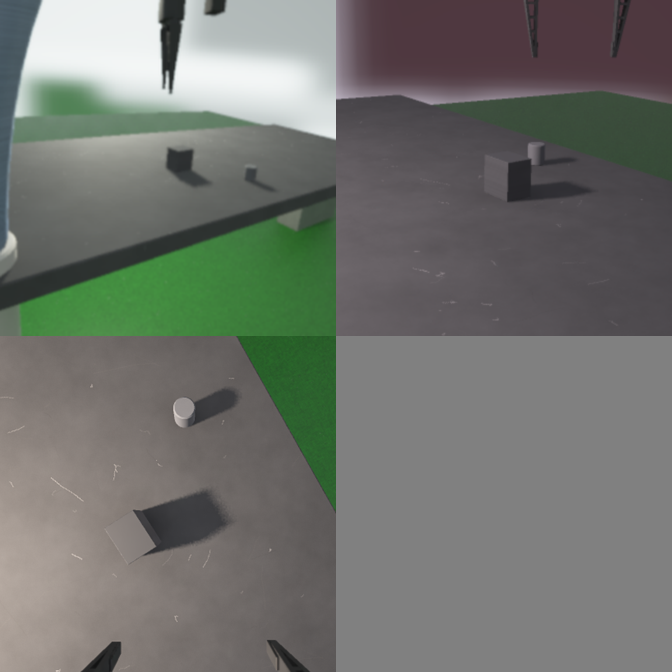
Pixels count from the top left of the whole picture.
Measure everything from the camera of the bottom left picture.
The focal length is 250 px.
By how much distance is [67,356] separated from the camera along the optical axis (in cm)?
30.8

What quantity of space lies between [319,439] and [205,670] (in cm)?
103.9

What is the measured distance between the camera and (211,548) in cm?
28.4

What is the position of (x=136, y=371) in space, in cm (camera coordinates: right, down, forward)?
(-3.4, -15.3, 30.1)

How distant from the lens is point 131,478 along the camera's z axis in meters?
0.296

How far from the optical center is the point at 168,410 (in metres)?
0.296

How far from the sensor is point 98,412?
30.2 centimetres

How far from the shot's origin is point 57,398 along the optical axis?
1.008 ft

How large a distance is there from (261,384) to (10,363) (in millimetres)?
289

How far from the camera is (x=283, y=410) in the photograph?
3.342ft

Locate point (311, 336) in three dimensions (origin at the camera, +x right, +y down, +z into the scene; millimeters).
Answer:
(599, -698, 1022)

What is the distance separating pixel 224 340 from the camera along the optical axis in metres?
0.294
